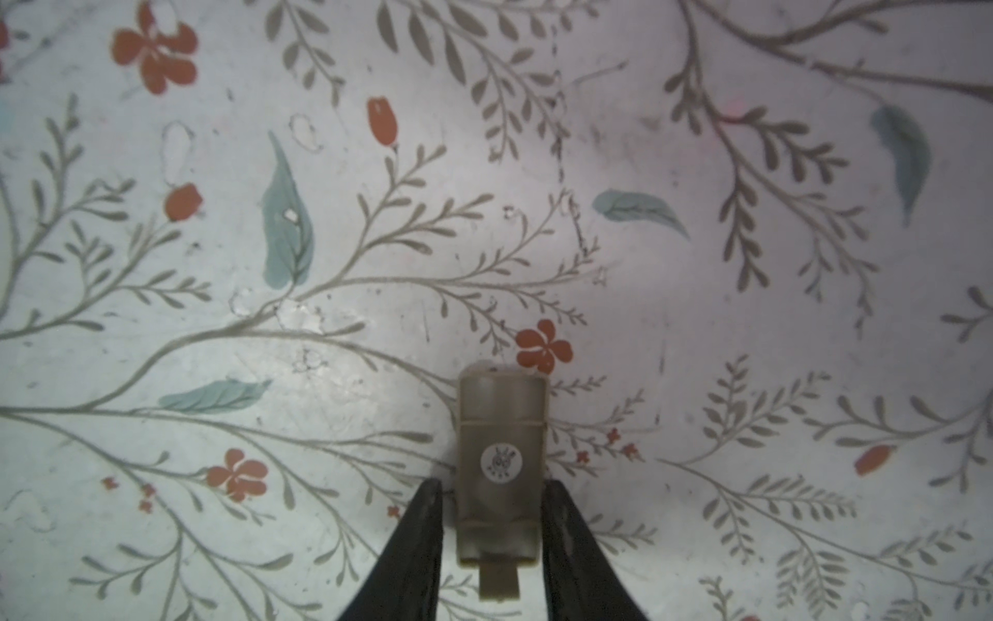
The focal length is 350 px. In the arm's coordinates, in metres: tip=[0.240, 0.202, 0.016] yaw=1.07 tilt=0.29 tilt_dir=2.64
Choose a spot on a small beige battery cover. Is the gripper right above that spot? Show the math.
Small beige battery cover: pixel (502, 457)
Going straight down, the gripper lands at: (488, 499)
Error right in the picture: about 0.003 m
Error up in the picture: about 0.013 m
Picture right, in the arm's axes = (cos(yaw), sin(yaw)) = (cos(1.07), sin(1.07)) = (0.480, 0.877)
Picture up, in the arm's axes = (-sin(yaw), cos(yaw)) = (-0.877, 0.480)
Move = error right * picture right + error up * picture up = 0.003 * (0.480, 0.877) + 0.013 * (-0.877, 0.480) = (-0.010, 0.009) m
Target = tip + move = (0.240, 0.202) + (-0.010, 0.009) = (0.230, 0.211) m
Distance to move = sqrt((-0.010)^2 + 0.009^2) = 0.013 m
Lined up (within 0.02 m)? 0.013 < 0.02, so yes
